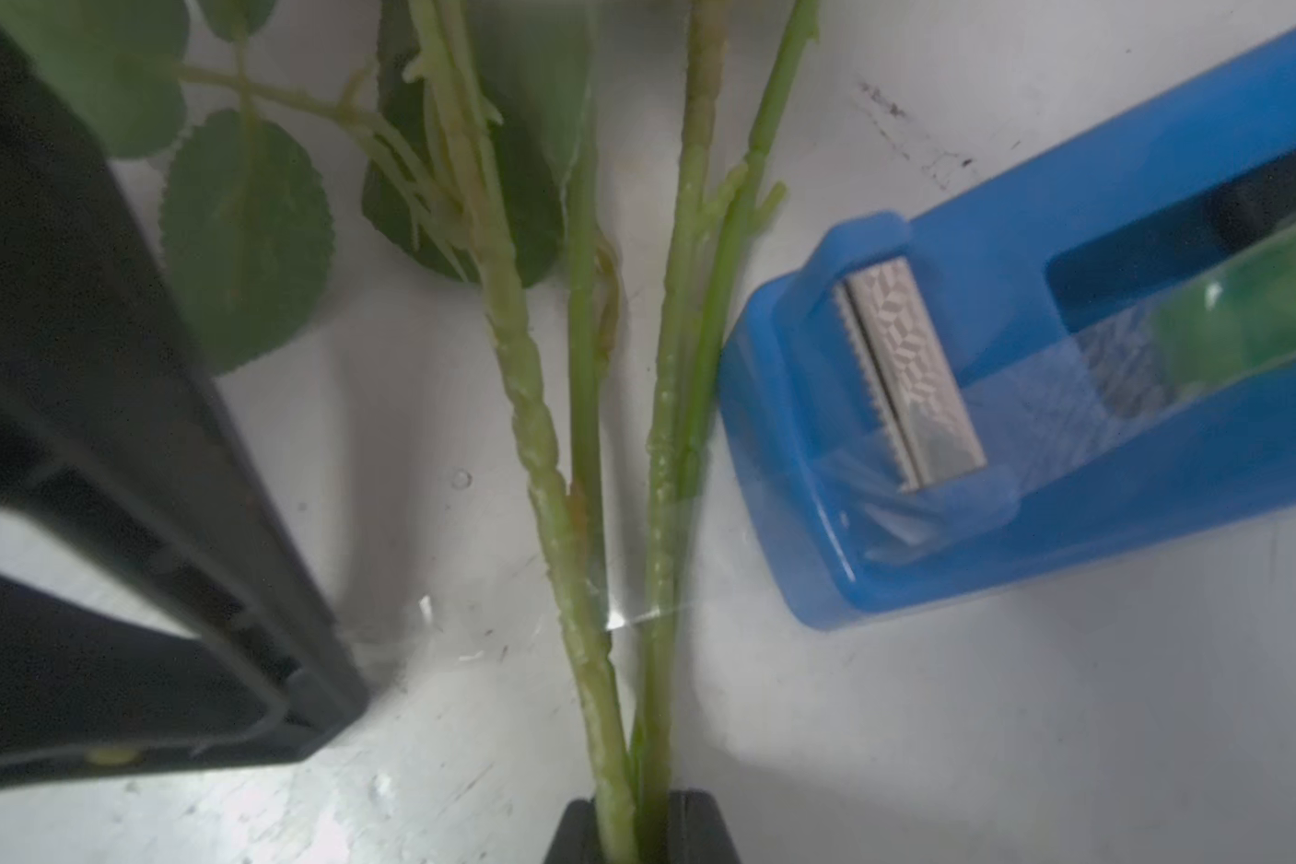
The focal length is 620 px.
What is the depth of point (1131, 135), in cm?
8.0
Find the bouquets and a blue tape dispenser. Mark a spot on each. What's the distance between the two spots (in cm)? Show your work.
Bouquets: pixel (520, 383), depth ~ 10.4 cm
Blue tape dispenser: pixel (1107, 519), depth ~ 7.4 cm
Gap across the image ~ 7.5 cm
Depth gap = 10.4 - 7.4 = 3.0 cm
Straight-line distance = sqrt(gap across the image**2 + depth gap**2) = sqrt(7.5**2 + 3.0**2) = 8.1 cm
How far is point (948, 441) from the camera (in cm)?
7.4
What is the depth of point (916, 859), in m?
0.096
